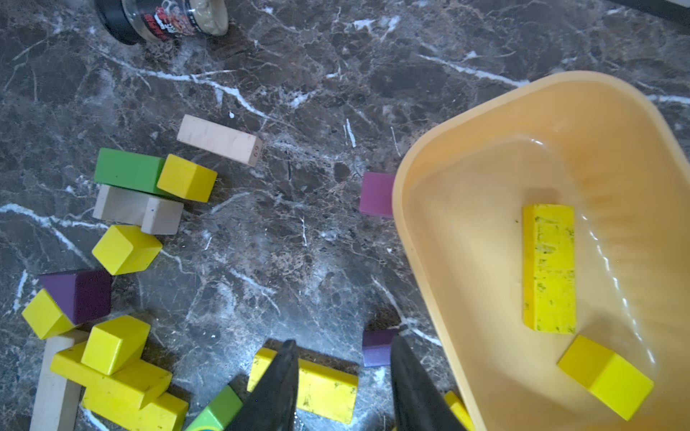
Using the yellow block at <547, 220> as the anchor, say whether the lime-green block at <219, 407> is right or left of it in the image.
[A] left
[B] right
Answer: [A] left
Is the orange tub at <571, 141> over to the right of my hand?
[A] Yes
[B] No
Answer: [A] Yes
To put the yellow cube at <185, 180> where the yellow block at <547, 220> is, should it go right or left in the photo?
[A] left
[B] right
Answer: [B] right
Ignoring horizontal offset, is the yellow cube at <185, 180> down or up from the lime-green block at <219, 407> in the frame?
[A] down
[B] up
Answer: [B] up
